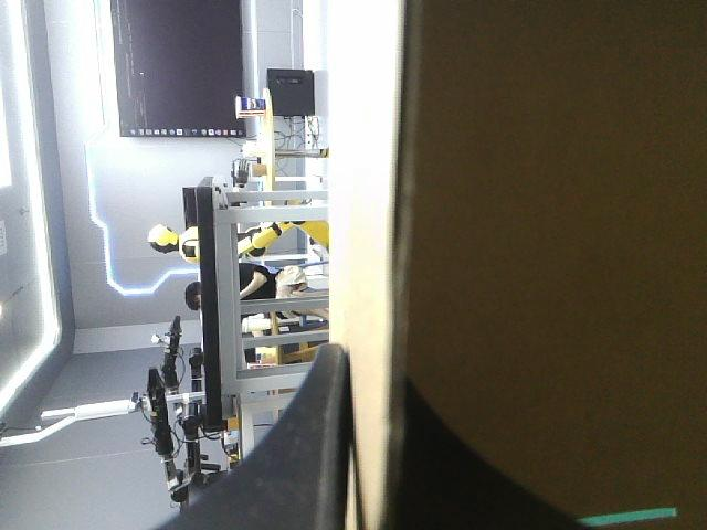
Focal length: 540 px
[request] The surface at (x=315, y=268) closer than 28 ft to the lens?
[A] No
[B] Yes
[reply] B
[request] How far back from the lens is the surface at (x=84, y=108)?
[A] 16.2 ft
[B] 83.8 ft
[C] 28.0 ft
[D] 48.5 ft
[reply] A
[request] Could you work out the distance between the surface at (x=315, y=268) and the surface at (x=32, y=99)?
[A] 9.1 ft
[B] 31.5 ft
[C] 17.0 ft
[reply] A
[request] Camera distance of the surface at (x=267, y=24)?
[A] 16.1 ft
[B] 40.8 ft
[C] 10.1 ft
[D] 25.6 ft
[reply] A
[request] How far away does the surface at (x=246, y=56) sit from the point where this was shot?
[A] 16.2 ft
[B] 9.1 ft
[C] 29.0 ft
[D] 5.1 ft
[reply] A
[request] Taking depth into account, what's the distance between the surface at (x=246, y=56) and the surface at (x=146, y=74)?
[A] 1.4 ft
[B] 2.9 ft
[C] 0.9 ft
[D] 2.0 ft
[reply] B
[request] quick q: the surface at (x=146, y=74) under 8.9 ft from the cam?
[A] Yes
[B] No
[reply] B
[request] Please give distance of the surface at (x=267, y=24) from the surface at (x=84, y=108).
[A] 9.5 ft
[B] 5.9 ft
[reply] B
